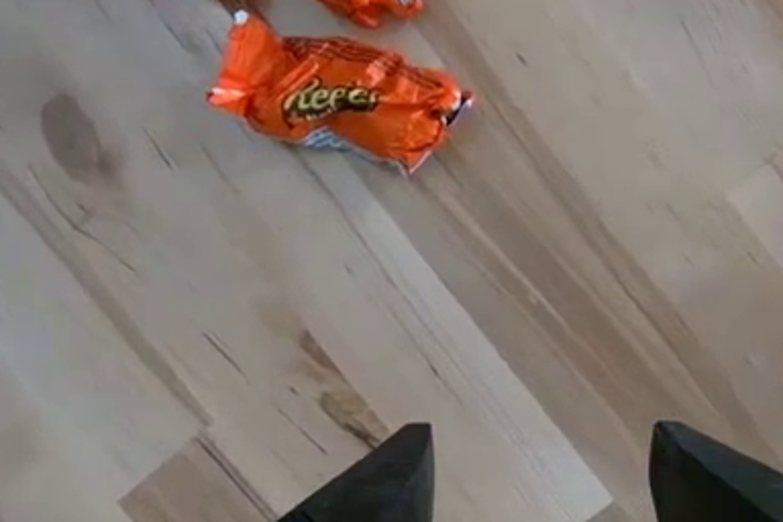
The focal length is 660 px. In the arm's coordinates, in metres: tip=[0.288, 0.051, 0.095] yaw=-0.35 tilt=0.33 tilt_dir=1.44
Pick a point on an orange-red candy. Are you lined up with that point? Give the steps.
Orange-red candy: pixel (329, 92)
Where the gripper would land: (548, 381)
Offset right in the image ≈ -0.065 m
Offset up in the image ≈ 0.087 m
Image right, in the arm's axes = (cos(yaw), sin(yaw)) = (cos(-0.35), sin(-0.35)) = (0.939, -0.343)
Image up, in the arm's axes = (-sin(yaw), cos(yaw)) = (0.343, 0.939)
Move = offset right × image right + offset up × image up = -0.065 × (0.939, -0.343) + 0.087 × (0.343, 0.939) = (-0.031, 0.104) m
New position = tip + move = (0.288, 0.051) + (-0.031, 0.104) = (0.257, 0.155) m
Distance to move = √((-0.031)² + 0.104²) = 0.109 m
Lined up (within 0.02 m)? 0.109 ≥ 0.02, so no
